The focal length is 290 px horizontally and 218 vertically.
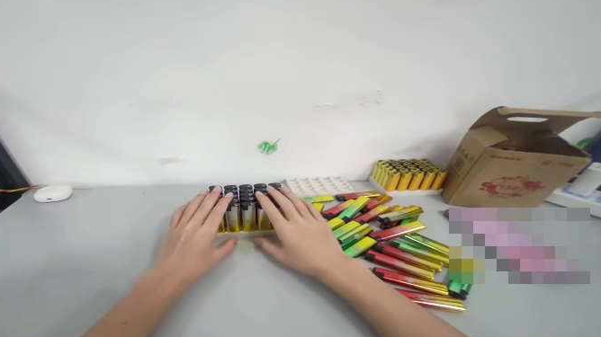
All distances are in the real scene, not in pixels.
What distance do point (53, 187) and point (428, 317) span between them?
0.62m

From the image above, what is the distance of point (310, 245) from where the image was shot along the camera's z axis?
0.35 metres

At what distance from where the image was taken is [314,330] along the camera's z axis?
0.30 m

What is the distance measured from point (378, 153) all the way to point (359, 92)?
171 mm

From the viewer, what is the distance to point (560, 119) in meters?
0.53

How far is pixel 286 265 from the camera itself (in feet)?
1.16

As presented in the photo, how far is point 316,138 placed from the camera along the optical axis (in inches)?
22.15

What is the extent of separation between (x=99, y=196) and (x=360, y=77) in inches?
22.79

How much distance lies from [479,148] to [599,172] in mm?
241

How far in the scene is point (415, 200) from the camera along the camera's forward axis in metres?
0.57

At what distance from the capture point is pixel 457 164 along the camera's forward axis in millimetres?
575

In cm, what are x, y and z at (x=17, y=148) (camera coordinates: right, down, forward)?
(-53.9, -5.1, 45.7)

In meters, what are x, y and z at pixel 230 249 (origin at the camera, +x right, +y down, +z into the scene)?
(-0.098, 0.149, 0.380)

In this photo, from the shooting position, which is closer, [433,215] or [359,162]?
[433,215]

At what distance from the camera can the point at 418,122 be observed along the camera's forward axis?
578 millimetres

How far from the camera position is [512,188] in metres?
0.54

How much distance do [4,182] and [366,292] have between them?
2.213 ft

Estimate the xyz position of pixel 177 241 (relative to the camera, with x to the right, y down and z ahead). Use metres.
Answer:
(-0.149, 0.117, 0.320)

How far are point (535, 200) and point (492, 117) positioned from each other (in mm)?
198
